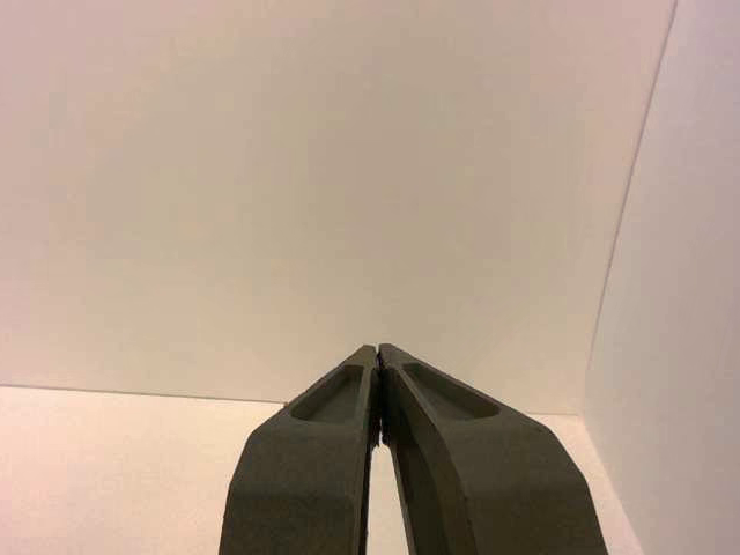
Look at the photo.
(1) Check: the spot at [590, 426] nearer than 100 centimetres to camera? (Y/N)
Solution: Y
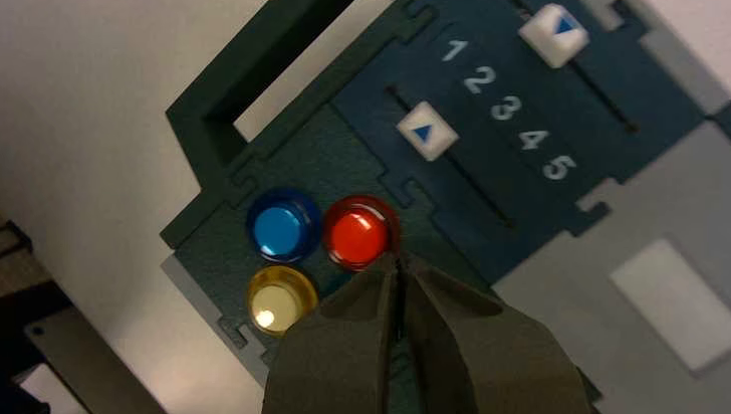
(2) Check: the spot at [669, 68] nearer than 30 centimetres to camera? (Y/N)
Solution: Y
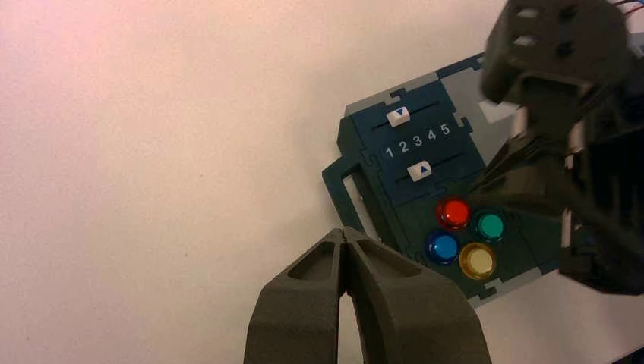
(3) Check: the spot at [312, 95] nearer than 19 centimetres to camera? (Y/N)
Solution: N
